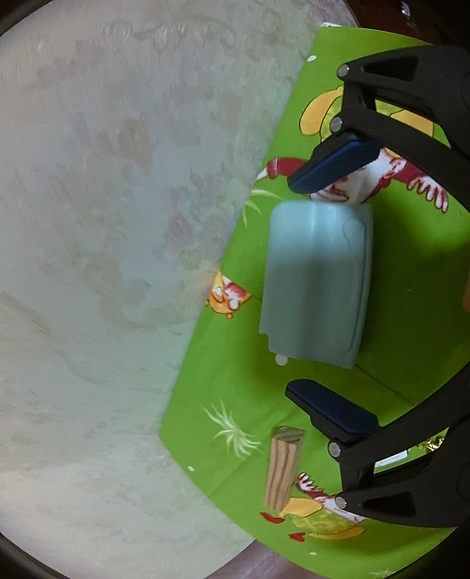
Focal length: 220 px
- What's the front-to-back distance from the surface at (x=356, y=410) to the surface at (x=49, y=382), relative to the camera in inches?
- Approximately 2.6 inches.
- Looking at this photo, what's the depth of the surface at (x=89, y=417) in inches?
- Approximately 7.1 inches.
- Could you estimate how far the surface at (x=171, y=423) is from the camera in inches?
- Approximately 8.7 inches.
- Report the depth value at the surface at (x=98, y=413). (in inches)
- Approximately 7.4 inches.
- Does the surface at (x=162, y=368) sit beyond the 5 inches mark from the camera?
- Yes.
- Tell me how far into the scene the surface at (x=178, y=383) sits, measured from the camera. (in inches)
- Approximately 8.5 inches.
